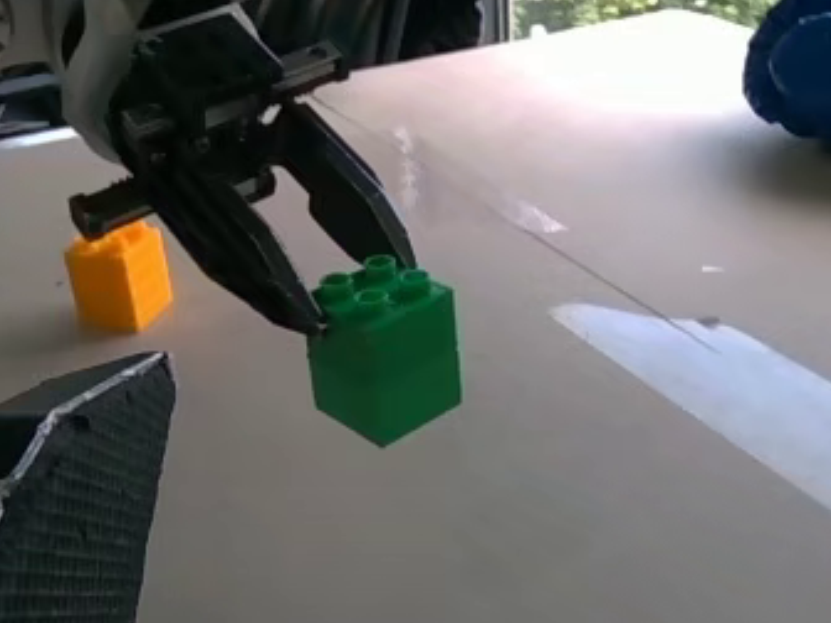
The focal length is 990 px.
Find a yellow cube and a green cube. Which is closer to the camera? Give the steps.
Yellow cube: at (117, 273), depth ≈ 41.8 cm
Green cube: at (387, 364), depth ≈ 25.8 cm
Depths: 25.8 < 41.8
Answer: green cube
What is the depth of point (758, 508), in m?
0.311
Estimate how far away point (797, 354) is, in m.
0.387
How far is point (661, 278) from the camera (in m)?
0.451
